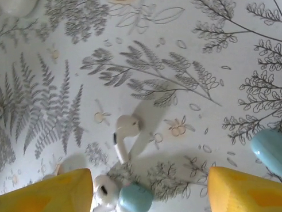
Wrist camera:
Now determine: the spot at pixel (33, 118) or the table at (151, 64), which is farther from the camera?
spot at pixel (33, 118)
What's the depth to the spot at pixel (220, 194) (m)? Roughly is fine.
0.08
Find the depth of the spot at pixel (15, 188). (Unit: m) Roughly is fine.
0.24
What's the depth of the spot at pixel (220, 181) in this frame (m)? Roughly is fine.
0.08
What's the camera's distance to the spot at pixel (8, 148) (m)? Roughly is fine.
0.25
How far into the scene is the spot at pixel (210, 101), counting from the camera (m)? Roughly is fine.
0.12
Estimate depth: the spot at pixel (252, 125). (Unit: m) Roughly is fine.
0.11
